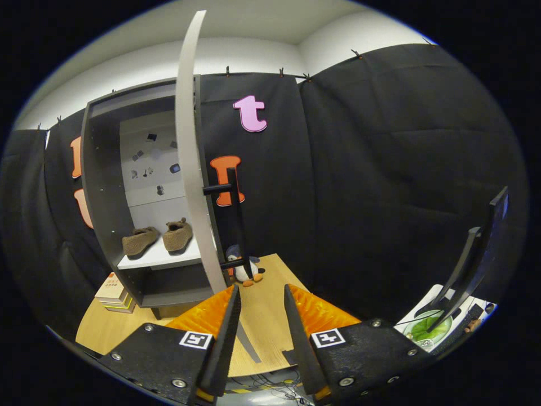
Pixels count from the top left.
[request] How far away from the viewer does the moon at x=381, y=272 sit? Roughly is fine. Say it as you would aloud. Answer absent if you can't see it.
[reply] absent
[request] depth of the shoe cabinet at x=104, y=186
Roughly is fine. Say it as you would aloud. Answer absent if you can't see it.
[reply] forty-four centimetres
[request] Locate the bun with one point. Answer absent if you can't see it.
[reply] absent
